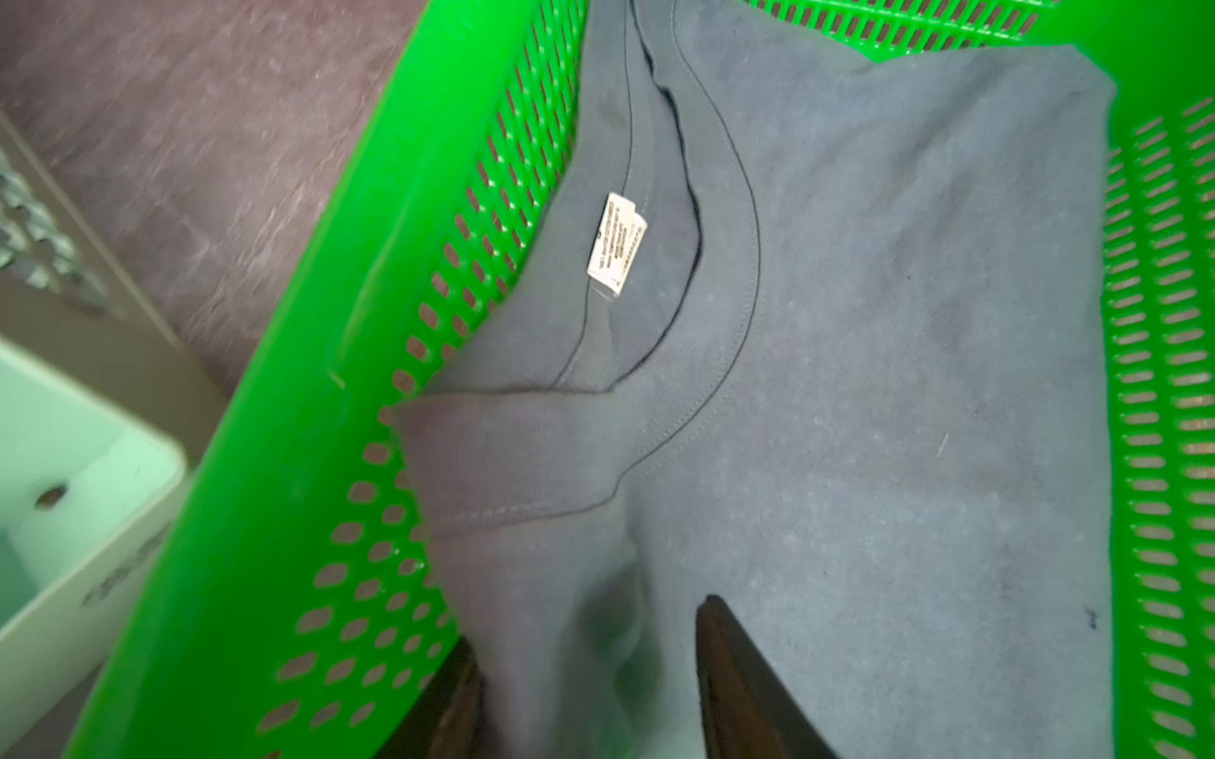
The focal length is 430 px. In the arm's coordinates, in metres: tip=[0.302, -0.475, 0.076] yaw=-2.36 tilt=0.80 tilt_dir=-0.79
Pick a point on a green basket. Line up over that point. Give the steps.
Green basket: at (285, 646)
Where the gripper would land: (603, 593)
Error right in the picture: about -0.060 m
Error up in the picture: about -0.002 m
Picture right, in the arm's axes = (cos(yaw), sin(yaw)) = (cos(-2.36), sin(-2.36)) = (-0.710, -0.704)
Picture up, in the arm's axes = (-sin(yaw), cos(yaw)) = (0.704, -0.710)
Move = error right * picture right + error up * picture up = -0.060 * (-0.710, -0.704) + (-0.002) * (0.704, -0.710) = (0.041, 0.044) m
New position = tip + move = (0.302, -0.475) + (0.041, 0.044) = (0.343, -0.431) m
Length of the move = sqrt(0.041^2 + 0.044^2) = 0.060 m
Lined up to begin with (within 0.02 m)? 0.060 >= 0.02, so no
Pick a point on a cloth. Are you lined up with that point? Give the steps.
Cloth: at (833, 454)
Where the gripper would land: (603, 593)
Error right in the picture: about 0.077 m
Error up in the picture: about 0.039 m
Picture right, in the arm's axes = (cos(yaw), sin(yaw)) = (cos(-2.36), sin(-2.36)) = (-0.710, -0.704)
Picture up, in the arm's axes = (-sin(yaw), cos(yaw)) = (0.704, -0.710)
Move = error right * picture right + error up * picture up = 0.077 * (-0.710, -0.704) + 0.039 * (0.704, -0.710) = (-0.027, -0.082) m
New position = tip + move = (0.302, -0.475) + (-0.027, -0.082) = (0.275, -0.557) m
Length of the move = sqrt((-0.027)^2 + (-0.082)^2) = 0.086 m
Lined up (within 0.02 m)? 0.086 >= 0.02, so no
